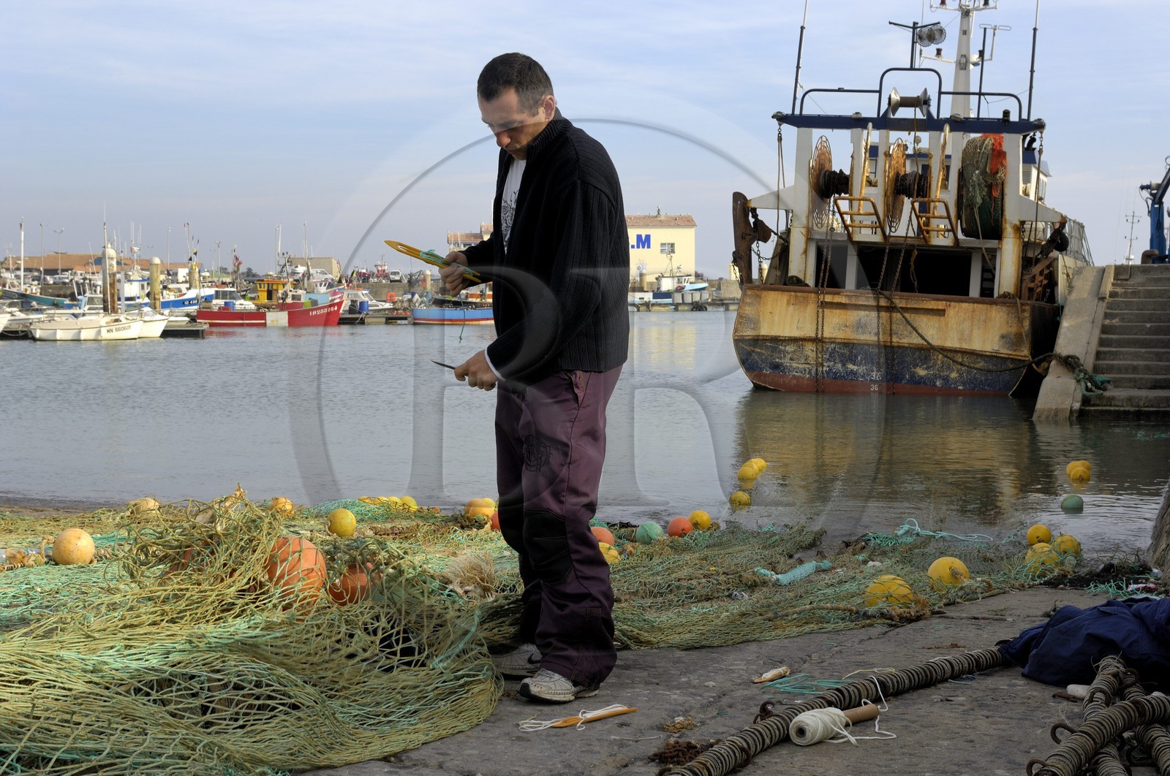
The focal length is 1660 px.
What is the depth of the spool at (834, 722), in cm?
390.9
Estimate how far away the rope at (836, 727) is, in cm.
388.8
